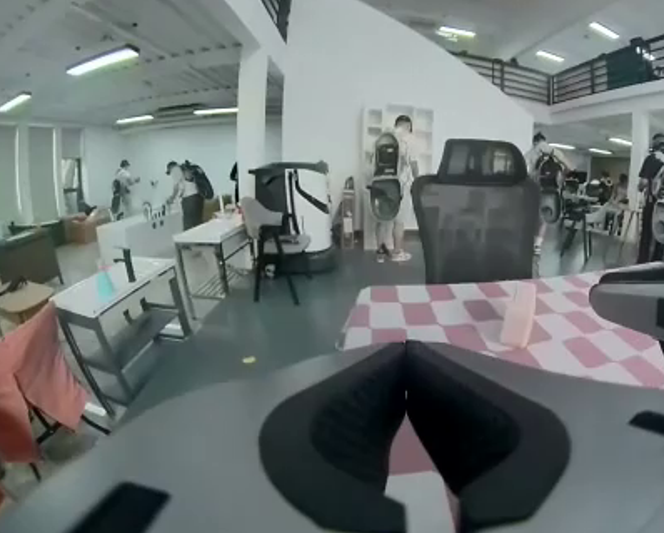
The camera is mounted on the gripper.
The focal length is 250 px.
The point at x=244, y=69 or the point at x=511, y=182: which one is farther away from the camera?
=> point at x=244, y=69
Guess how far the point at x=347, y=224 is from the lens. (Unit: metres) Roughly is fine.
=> 3.2
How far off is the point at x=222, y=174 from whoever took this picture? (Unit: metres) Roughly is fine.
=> 5.5
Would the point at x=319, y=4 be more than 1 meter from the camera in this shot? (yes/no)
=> Yes.
